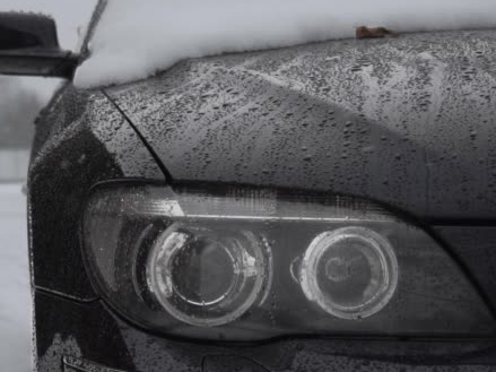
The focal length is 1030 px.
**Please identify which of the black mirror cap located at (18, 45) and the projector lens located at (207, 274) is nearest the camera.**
Going with the projector lens.

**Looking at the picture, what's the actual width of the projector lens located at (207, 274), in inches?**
I'd put it at 6.8 in.

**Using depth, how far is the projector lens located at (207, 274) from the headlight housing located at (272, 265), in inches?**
Looks like 3.7 in.

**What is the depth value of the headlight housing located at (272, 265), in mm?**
Somewhere near 1459 mm.

